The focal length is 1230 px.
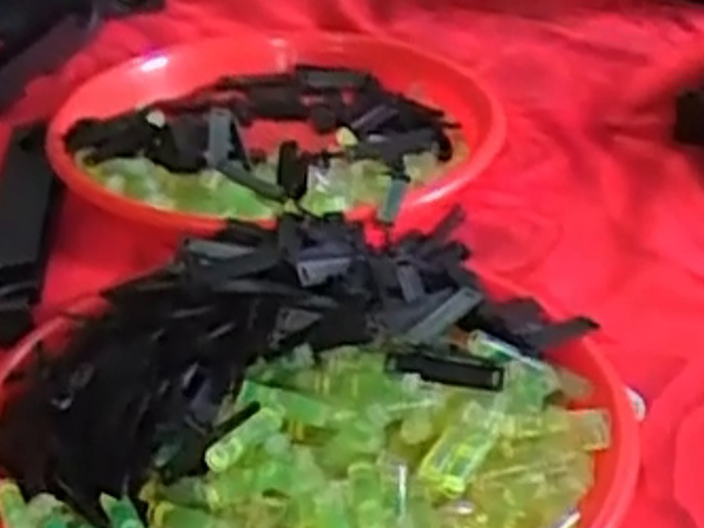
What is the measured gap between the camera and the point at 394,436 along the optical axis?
46.2 centimetres

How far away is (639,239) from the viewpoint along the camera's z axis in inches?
25.28

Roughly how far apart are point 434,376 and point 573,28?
0.46m

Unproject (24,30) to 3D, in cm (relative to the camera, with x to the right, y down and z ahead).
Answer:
(-22.1, -15.8, 84.3)

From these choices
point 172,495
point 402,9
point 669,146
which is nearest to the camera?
point 172,495

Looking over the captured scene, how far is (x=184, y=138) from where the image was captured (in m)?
0.65

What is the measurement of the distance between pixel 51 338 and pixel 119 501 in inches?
3.60

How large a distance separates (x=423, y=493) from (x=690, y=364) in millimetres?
170

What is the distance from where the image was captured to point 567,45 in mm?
837

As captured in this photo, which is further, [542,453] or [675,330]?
[675,330]

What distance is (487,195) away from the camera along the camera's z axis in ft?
2.23

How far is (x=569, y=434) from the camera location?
45.9cm

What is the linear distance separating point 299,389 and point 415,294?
63mm

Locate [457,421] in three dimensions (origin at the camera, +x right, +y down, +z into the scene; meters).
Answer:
(0.040, 0.059, 0.464)

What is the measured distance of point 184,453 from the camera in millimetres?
448

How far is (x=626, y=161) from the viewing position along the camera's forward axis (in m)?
0.70

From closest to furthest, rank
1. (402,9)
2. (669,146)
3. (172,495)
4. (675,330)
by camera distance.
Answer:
(172,495)
(675,330)
(669,146)
(402,9)

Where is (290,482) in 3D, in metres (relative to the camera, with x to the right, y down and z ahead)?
(-0.022, 0.079, 0.445)

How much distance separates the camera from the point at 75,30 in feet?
2.83

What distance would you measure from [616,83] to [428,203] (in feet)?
0.68

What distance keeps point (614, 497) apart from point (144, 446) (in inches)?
6.80

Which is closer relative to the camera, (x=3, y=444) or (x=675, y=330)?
(x=3, y=444)

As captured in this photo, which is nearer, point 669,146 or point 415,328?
point 415,328
